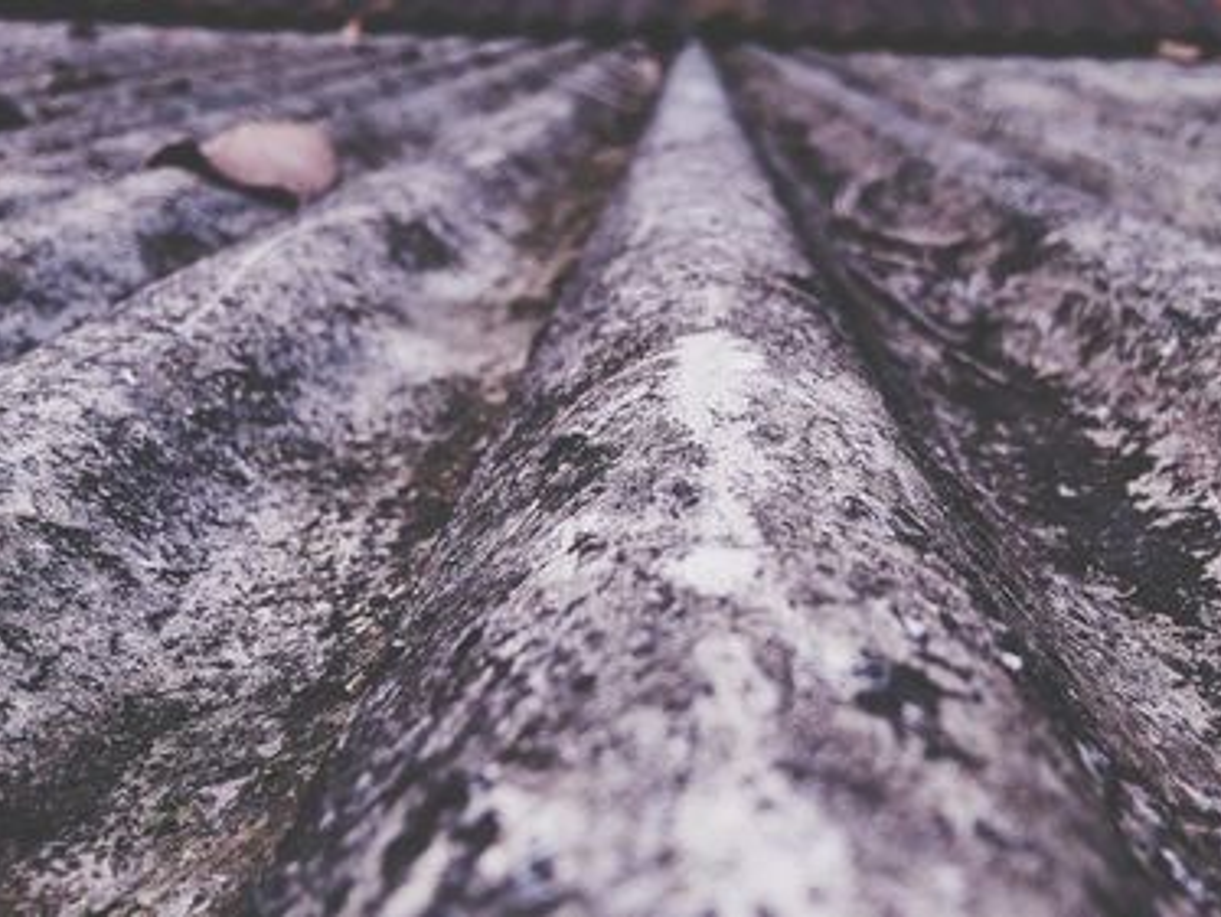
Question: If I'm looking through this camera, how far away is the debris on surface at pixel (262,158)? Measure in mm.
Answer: 693 millimetres

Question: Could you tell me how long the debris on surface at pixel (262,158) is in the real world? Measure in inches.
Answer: 3.7 inches

